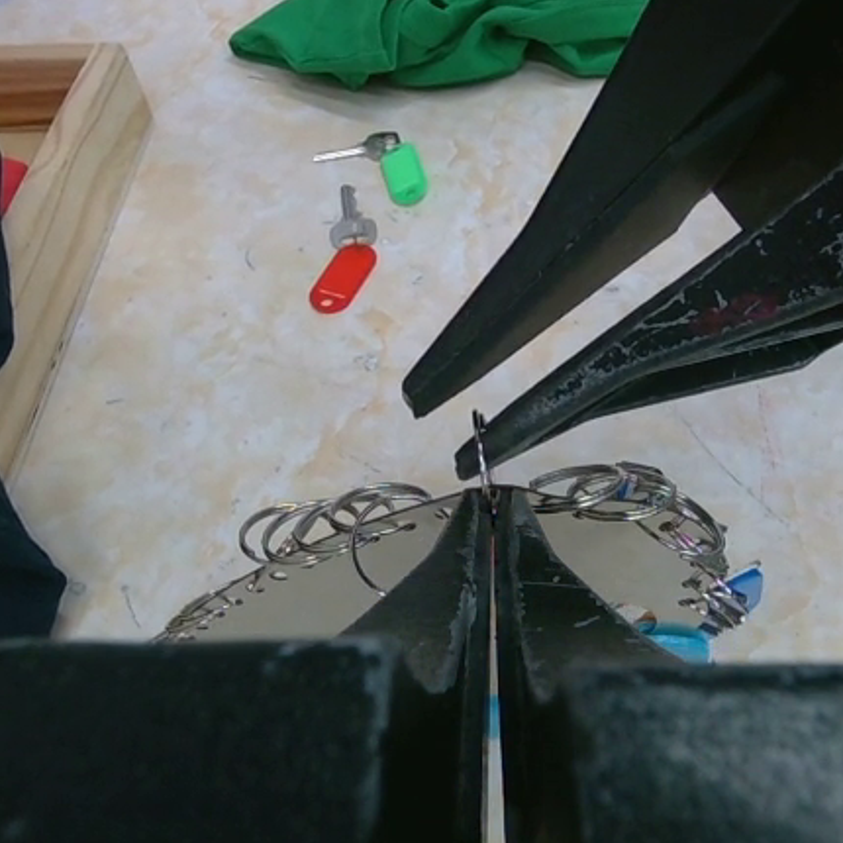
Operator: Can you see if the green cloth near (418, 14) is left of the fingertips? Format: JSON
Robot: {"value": true}
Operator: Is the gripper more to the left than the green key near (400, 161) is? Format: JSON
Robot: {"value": false}
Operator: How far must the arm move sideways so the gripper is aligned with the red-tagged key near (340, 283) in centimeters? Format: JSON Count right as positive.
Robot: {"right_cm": -8.1}
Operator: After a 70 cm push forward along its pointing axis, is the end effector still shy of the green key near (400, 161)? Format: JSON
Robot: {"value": false}
